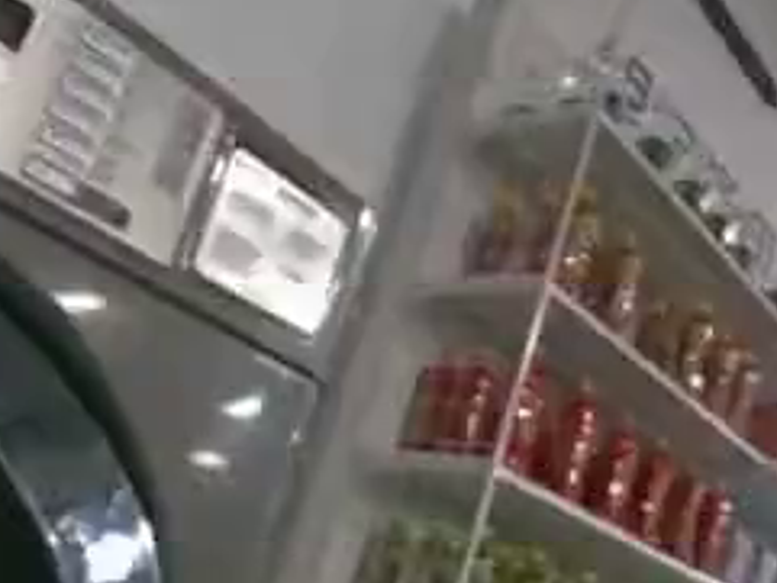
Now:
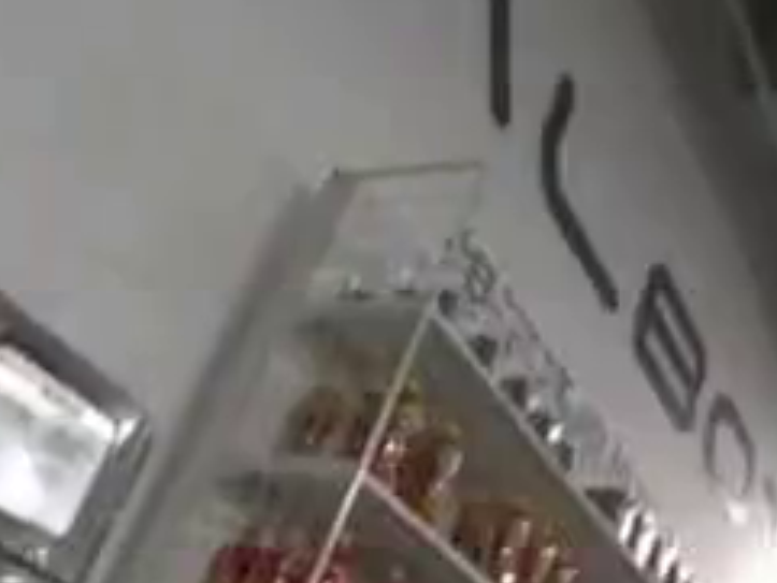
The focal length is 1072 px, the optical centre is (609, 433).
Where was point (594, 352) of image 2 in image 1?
[756, 152]
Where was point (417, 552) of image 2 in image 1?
[608, 361]
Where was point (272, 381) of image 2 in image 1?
[449, 203]
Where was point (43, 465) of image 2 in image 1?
[286, 265]
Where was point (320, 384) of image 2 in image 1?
[495, 202]
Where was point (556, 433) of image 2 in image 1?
[731, 235]
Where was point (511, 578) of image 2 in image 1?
[699, 383]
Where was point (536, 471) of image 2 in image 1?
[716, 275]
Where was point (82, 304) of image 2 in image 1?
hidden
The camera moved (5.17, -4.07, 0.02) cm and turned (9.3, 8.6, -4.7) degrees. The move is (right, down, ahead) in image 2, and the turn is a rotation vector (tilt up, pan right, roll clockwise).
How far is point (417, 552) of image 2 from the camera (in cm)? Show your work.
Match in image 1: (608, 361)
Lens distortion: small
Corrected for the turn = (608, 361) rotated by (-9.3, -8.6, 4.7) degrees = (444, 529)
Disparity in x = 444 − 417 = 27 px
Pixels from centre = 444 − 609 = -165 px
Depth = (focal length × move right − pixels from centre × move ahead) / disparity = (1072 × 5.17 − (-165) × 0.02) / 27 = (5542.24 − (-3.3)) / 27 = 5545.54 / 27 = 205.4 cm
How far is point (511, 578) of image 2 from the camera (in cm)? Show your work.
Match in image 1: (699, 383)
Lens distortion: small
Corrected for the turn = (699, 383) rotated by (-9.3, -8.6, 4.7) degrees = (534, 559)
Disparity in x = 534 − 511 = 23 px
Pixels from centre = 534 − 609 = -75 px
Depth = (focal length × move right − pixels from centre × move ahead) / disparity = (1072 × 5.17 − (-75) × 0.02) / 23 = (5542.24 − (-1.5)) / 23 = 5543.74 / 23 = 241.0 cm
